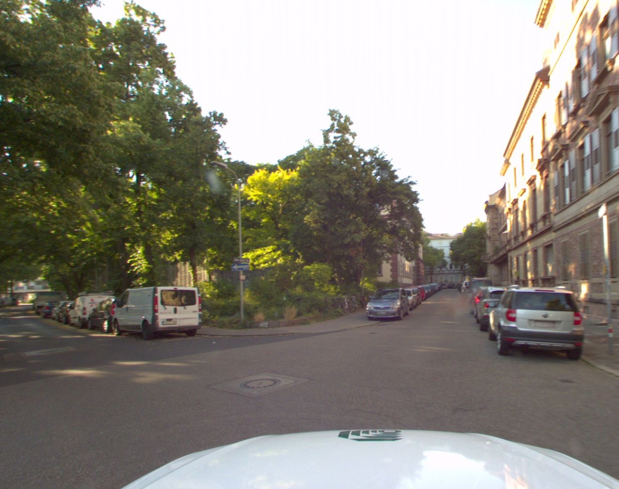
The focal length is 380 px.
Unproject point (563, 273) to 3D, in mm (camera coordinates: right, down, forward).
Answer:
(13456, 1452, 18564)

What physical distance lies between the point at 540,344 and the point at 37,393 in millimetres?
9518

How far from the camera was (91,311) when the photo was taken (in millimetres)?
20318

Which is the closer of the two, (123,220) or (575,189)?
(575,189)

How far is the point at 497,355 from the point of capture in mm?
8265

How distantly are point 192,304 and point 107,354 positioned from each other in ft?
13.8

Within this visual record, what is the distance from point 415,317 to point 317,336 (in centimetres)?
852

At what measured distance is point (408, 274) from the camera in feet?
210

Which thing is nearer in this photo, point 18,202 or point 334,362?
point 334,362

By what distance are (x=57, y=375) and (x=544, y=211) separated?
24482 mm

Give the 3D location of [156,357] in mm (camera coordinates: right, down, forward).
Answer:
(-3855, 2931, 10345)

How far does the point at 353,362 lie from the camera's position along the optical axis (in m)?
7.98

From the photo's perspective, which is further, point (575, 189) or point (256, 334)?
point (575, 189)

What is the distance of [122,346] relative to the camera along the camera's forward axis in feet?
43.5

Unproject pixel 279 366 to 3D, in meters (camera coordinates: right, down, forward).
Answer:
(-0.58, 2.55, 8.05)

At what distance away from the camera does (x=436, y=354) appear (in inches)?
340

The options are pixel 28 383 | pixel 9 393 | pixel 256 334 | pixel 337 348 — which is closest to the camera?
pixel 9 393

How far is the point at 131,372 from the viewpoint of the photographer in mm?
8383

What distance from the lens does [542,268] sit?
25523 mm

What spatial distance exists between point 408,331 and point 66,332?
16.9 metres

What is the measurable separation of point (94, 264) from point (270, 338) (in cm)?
2474

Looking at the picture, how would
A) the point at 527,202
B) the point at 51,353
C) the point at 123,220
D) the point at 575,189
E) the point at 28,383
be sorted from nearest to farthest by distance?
1. the point at 28,383
2. the point at 51,353
3. the point at 575,189
4. the point at 123,220
5. the point at 527,202

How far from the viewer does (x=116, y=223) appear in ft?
80.0
